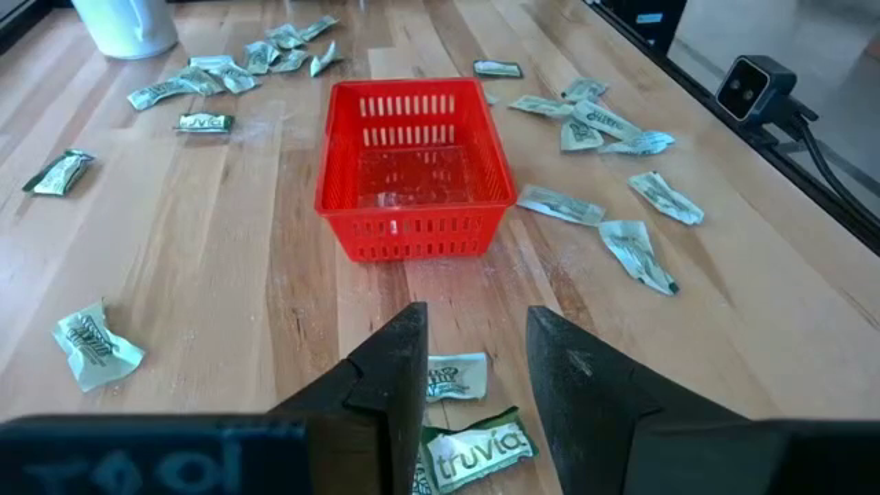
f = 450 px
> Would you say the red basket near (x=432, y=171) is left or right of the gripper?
left
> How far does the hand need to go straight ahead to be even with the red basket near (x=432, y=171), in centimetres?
26.1 centimetres
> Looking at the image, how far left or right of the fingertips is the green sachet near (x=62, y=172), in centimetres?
left by 31.1 centimetres
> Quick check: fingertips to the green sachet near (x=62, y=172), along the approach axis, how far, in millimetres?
250 millimetres
